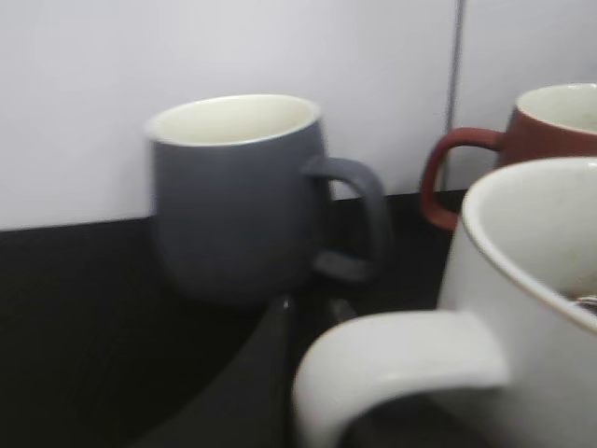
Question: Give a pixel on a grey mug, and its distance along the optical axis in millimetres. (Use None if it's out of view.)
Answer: [237, 196], 184 mm

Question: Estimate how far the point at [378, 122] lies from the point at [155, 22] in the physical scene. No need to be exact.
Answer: ~140 mm.

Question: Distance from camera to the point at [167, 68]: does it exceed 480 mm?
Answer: Nope.

